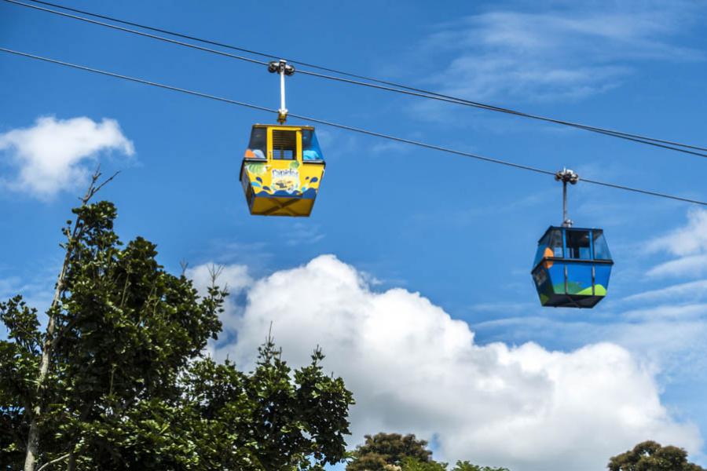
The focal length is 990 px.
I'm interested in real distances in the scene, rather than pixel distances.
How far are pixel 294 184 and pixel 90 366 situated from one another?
10.2 metres

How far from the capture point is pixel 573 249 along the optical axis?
21.8 metres

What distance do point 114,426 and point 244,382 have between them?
655 centimetres

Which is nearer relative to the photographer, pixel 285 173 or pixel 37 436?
pixel 285 173

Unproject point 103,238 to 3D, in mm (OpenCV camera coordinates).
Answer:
(-7297, 80, 28953)

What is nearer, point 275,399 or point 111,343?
point 111,343

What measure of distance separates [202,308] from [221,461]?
5.20m

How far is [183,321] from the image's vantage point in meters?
30.3

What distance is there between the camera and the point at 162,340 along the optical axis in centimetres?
2700

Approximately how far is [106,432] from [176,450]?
191 centimetres

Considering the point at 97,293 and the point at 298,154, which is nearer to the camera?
the point at 298,154

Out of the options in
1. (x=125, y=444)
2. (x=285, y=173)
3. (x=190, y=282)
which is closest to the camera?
(x=285, y=173)

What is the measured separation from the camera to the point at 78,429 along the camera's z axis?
25.8 meters

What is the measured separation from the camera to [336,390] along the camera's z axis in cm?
3166

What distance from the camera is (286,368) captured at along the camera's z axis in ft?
105

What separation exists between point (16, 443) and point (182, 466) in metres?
4.84

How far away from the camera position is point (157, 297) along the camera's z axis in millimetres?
29125

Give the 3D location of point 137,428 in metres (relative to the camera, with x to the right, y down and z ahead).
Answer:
(-5.66, 5.06, 26.06)

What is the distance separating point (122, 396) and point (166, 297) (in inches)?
151

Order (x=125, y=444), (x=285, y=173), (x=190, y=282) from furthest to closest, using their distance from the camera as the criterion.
1. (x=190, y=282)
2. (x=125, y=444)
3. (x=285, y=173)

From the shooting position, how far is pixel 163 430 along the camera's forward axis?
26.2 metres

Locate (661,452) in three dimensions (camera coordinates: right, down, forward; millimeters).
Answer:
(23912, 16888, 77188)

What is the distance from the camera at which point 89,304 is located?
1048 inches
